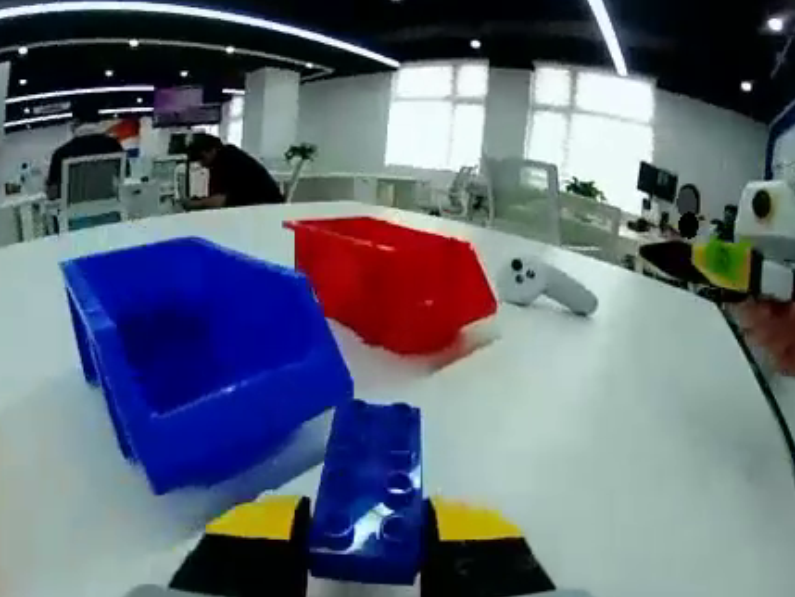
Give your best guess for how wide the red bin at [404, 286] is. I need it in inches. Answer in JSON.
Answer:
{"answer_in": 7.2}
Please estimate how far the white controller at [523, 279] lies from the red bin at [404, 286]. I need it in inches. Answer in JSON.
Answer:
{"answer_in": 9.0}
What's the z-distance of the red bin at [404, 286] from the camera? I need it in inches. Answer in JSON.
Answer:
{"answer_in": 11.2}
